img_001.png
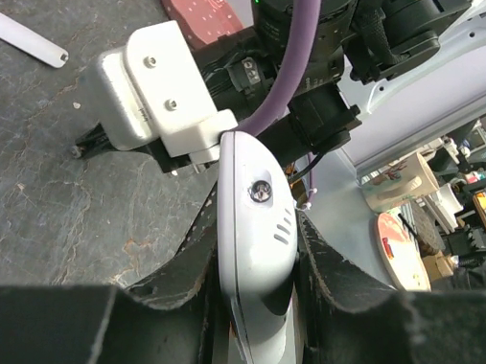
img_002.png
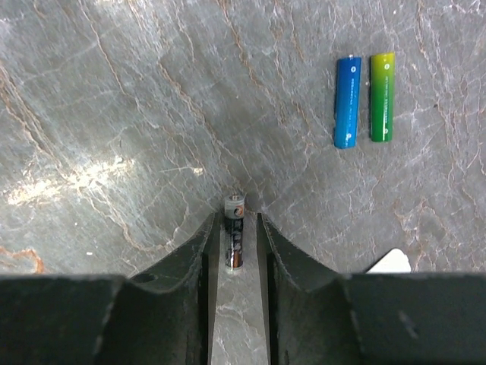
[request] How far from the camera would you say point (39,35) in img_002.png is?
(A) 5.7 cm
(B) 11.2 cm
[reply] B
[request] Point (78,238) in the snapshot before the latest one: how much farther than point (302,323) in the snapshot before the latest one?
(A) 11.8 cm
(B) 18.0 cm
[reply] B
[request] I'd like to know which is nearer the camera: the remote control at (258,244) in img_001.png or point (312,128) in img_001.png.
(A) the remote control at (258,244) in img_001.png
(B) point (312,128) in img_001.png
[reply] A
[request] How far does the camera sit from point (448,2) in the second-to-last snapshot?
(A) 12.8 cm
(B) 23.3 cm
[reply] B
